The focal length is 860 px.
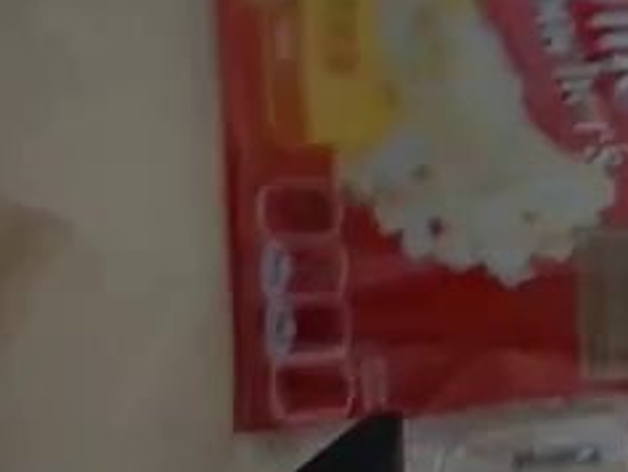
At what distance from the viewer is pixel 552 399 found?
146 millimetres

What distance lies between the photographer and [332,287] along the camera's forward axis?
14.8 centimetres

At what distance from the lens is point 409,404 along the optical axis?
0.478ft

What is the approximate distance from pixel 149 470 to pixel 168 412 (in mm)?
10

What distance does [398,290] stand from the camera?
0.485ft

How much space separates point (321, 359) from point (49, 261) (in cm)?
5.3

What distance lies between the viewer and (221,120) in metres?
0.172

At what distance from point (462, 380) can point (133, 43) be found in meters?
0.091

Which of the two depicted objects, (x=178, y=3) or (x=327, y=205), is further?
(x=178, y=3)

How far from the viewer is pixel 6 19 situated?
0.176 metres

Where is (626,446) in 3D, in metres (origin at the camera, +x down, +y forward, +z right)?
(0.040, 0.155, 0.060)

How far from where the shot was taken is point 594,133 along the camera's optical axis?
15.7 cm

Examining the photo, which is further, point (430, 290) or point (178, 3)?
point (178, 3)

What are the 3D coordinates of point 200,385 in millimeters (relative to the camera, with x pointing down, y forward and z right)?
(27, 156, -20)

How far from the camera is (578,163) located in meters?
0.154

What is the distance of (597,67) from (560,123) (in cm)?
1.5

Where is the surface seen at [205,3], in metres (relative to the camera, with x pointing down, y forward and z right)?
(-0.045, 0.179, -0.020)

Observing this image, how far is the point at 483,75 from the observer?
0.523 feet

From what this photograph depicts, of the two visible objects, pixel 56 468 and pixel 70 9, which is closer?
pixel 56 468

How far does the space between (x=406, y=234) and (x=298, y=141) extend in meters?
0.025

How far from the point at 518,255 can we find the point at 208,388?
0.196 feet
